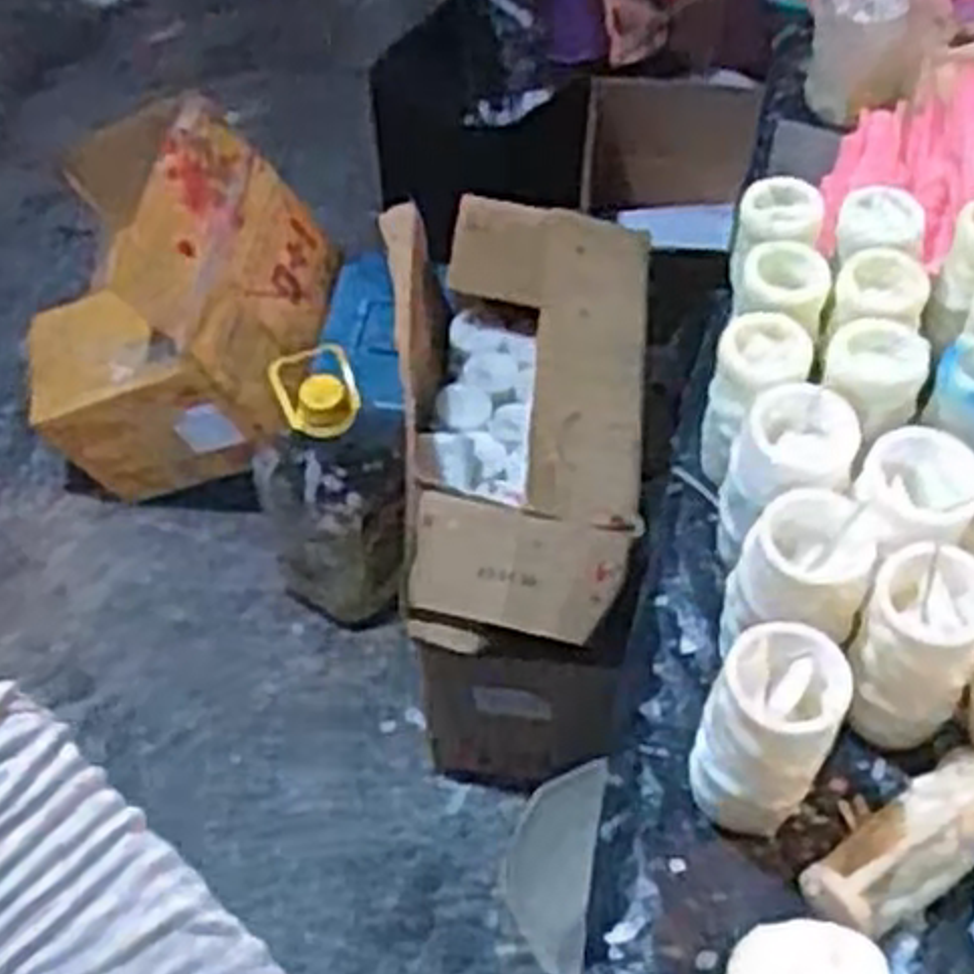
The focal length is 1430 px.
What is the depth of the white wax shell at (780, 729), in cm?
69.4
